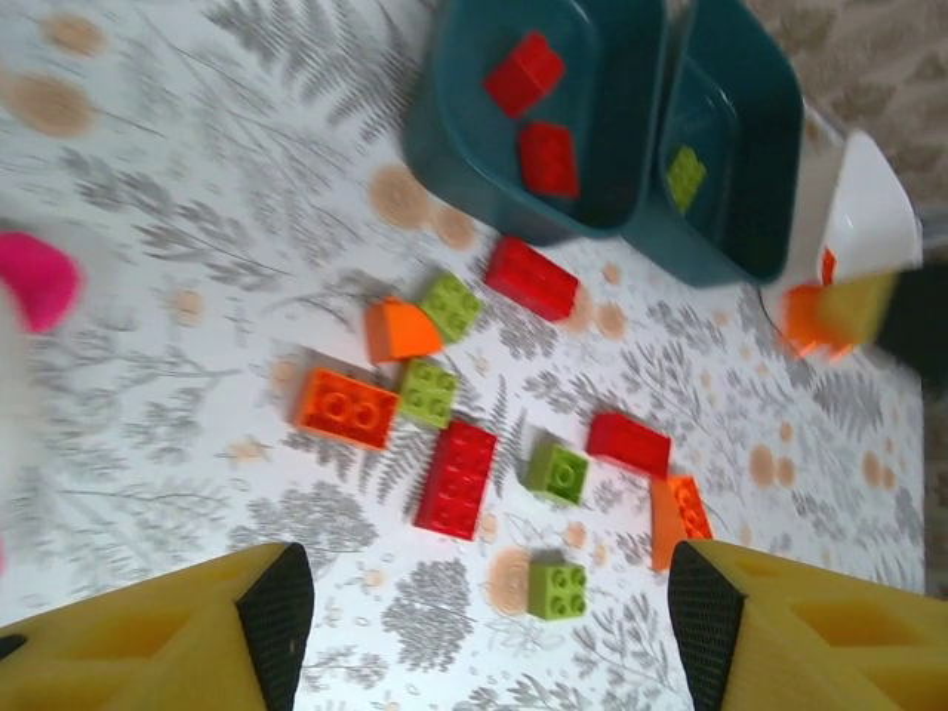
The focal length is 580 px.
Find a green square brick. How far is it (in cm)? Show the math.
Pixel: (557, 585)
Opposite edges: (528, 591), (584, 591)
Apparent size = 584 - 528 = 56 px
Physical size ≈ 3.6 cm
Distance = focal length * physical size / apparent size = 580 * 3.6 / 56 = 37.3 cm
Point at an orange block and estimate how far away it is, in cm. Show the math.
Pixel: (400, 329)
Opposite edges: (365, 332), (433, 323)
Apparent size = sqrt((433 - 365)^2 + (332 - 323)^2) = 69 px
Physical size ≈ 3.9 cm
Distance = focal length * physical size / apparent size = 580 * 3.9 / 69 = 32.8 cm
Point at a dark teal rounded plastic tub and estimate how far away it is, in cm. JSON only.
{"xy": [613, 163], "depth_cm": 41.0}
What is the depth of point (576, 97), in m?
0.448
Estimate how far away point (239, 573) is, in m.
0.079
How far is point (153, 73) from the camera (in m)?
0.287
